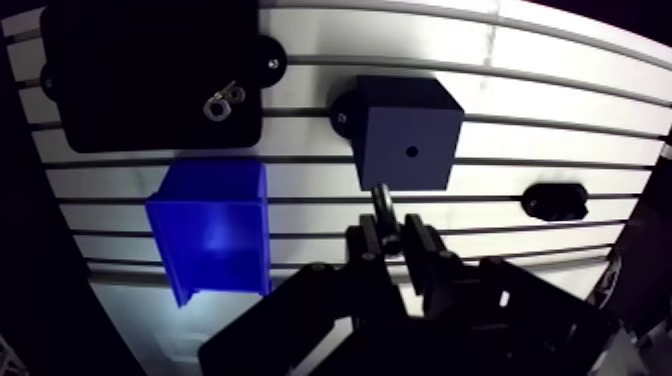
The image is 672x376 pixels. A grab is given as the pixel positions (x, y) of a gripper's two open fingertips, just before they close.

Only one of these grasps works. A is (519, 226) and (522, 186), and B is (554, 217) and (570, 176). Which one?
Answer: B

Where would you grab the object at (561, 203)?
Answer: [[537, 226], [547, 175]]

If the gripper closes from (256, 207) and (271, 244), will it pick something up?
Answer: No

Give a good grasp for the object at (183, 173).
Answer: [[243, 247], [287, 246]]

